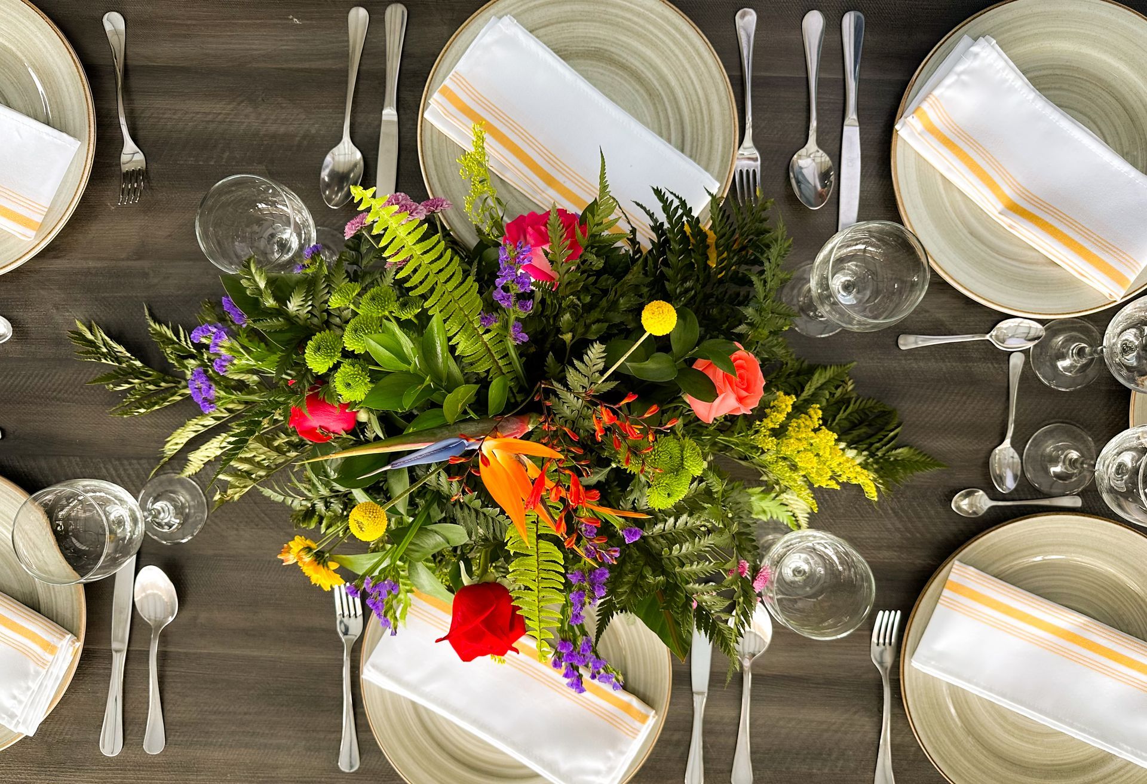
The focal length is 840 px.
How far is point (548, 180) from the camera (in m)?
0.760
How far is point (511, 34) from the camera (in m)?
0.753
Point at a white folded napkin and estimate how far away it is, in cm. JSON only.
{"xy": [559, 129], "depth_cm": 76.2}
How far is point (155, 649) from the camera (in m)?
0.821
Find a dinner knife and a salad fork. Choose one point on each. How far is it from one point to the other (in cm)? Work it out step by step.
Dinner knife: at (850, 121), depth ≈ 79.1 cm
Salad fork: at (747, 148), depth ≈ 79.0 cm
Gap across the image ≈ 10.1 cm
Depth gap = 79.1 − 79.0 = 0.1 cm
Straight-line distance = √(gap across the image² + depth gap²) = √(10.1² + 0.1²) = 10.1 cm
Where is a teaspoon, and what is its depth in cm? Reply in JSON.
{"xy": [344, 150], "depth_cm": 80.5}
